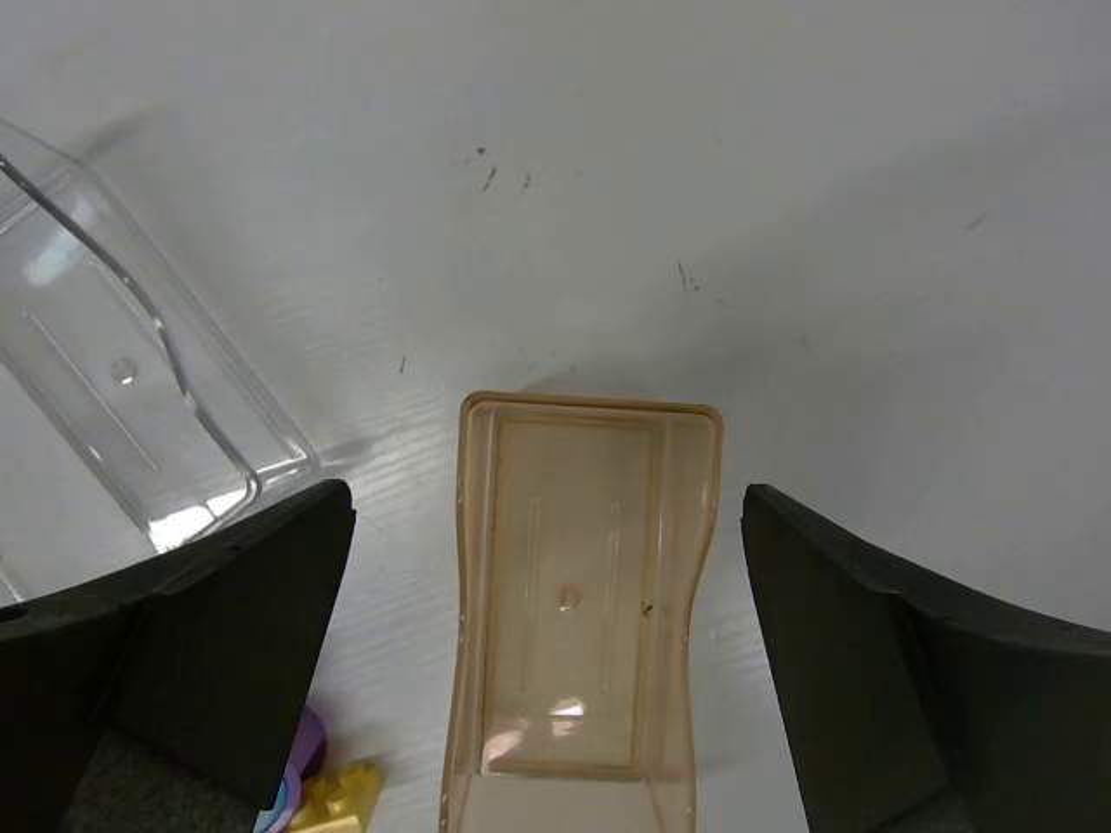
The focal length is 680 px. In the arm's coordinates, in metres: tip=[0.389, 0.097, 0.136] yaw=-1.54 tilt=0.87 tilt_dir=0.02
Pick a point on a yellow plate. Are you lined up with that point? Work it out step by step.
Yellow plate: at (339, 797)
Where the gripper would land if lowered vertically: (557, 458)
Error right in the image: about -0.080 m
Error up in the image: about -0.123 m
Image right, in the arm's axes = (cos(yaw), sin(yaw)) = (cos(-1.54), sin(-1.54)) = (0.031, -1.000)
Image up, in the arm's axes = (-sin(yaw), cos(yaw)) = (1.000, 0.031)
Move = error right * image right + error up * image up = -0.080 * (0.031, -1.000) + (-0.123) * (1.000, 0.031) = (-0.125, 0.076) m
Target = tip + move = (0.389, 0.097) + (-0.125, 0.076) = (0.264, 0.173) m
Length of the move = sqrt((-0.125)^2 + 0.076^2) = 0.146 m
Lined up (within 0.02 m)? 0.146 >= 0.02, so no
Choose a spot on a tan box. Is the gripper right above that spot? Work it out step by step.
Tan box: at (580, 590)
Where the gripper would land if lowered vertically: (557, 458)
Error right in the image: about 0.008 m
Error up in the image: about -0.053 m
Image right, in the arm's axes = (cos(yaw), sin(yaw)) = (cos(-1.54), sin(-1.54)) = (0.031, -1.000)
Image up, in the arm's axes = (-sin(yaw), cos(yaw)) = (1.000, 0.031)
Move = error right * image right + error up * image up = 0.008 * (0.031, -1.000) + (-0.053) * (1.000, 0.031) = (-0.053, -0.010) m
Target = tip + move = (0.389, 0.097) + (-0.053, -0.010) = (0.336, 0.087) m
Length of the move = sqrt((-0.053)^2 + (-0.010)^2) = 0.054 m
Lined up (within 0.02 m)? 0.054 >= 0.02, so no
